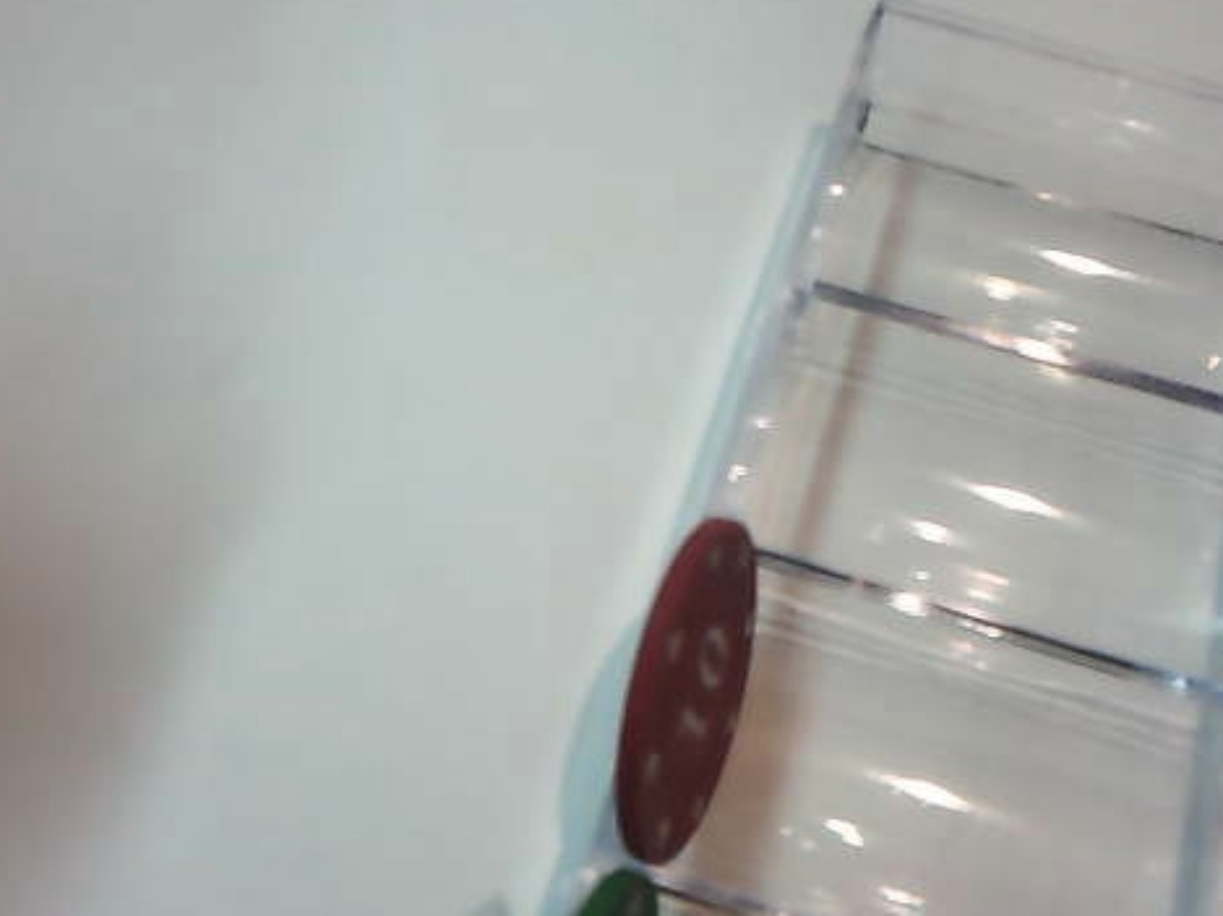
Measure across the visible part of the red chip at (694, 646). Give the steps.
Real span ≈ 3.6 cm
Edges: (651, 862), (720, 519)
Span in pixels = √((720 - 651)² + (862 - 519)²) = 350 px
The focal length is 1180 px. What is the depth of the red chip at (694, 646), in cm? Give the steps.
Distance = focal length · real span / span in pixels = 1180 · 3.6 / 350 = 12.1 cm
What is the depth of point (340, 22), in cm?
19.5
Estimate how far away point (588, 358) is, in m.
0.171
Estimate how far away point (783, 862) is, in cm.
14.4
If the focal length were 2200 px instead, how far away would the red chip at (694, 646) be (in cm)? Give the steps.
Distance = focal length · real span / span in pixels = 2200 · 3.6 / 350 = 22.6 cm
